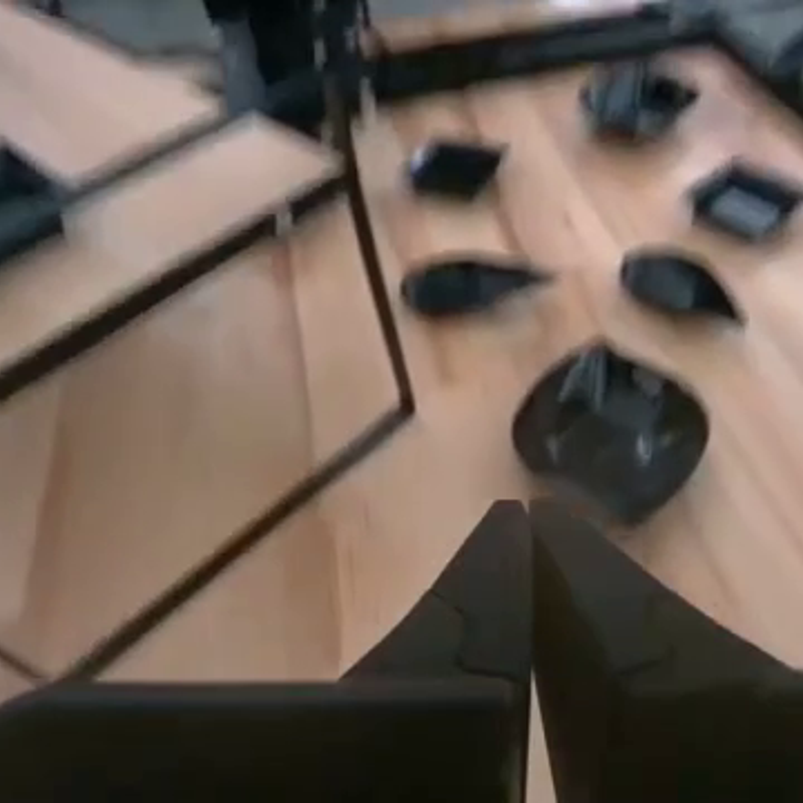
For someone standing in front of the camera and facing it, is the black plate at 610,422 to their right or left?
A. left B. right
A
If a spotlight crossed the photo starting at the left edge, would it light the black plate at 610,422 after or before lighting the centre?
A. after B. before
A
